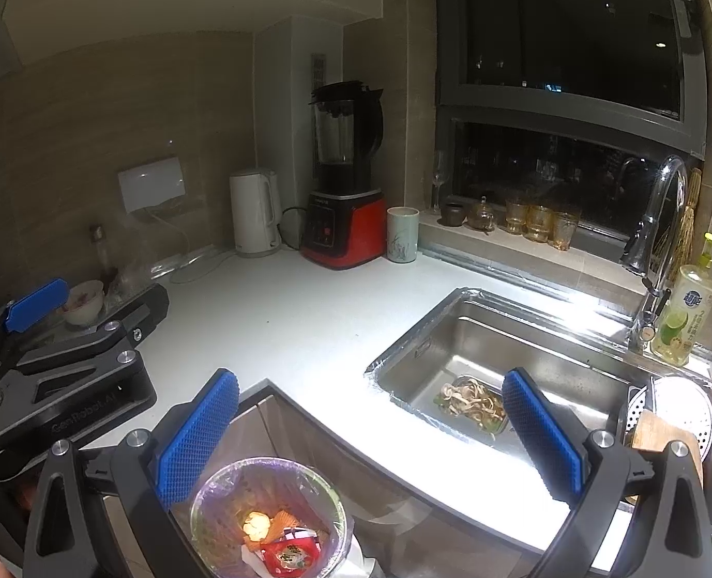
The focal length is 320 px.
the spot at pixel (356, 180) distance from lens = 78.3 centimetres
the spot at pixel (485, 184) distance from lens = 89.6 centimetres
the spot at pixel (428, 433) distance from lens = 40.2 centimetres
the spot at pixel (124, 276) distance from lens = 66.4 centimetres
the spot at pixel (267, 18) distance from lens = 63.8 centimetres
the spot at pixel (450, 447) distance from lens = 38.0 centimetres
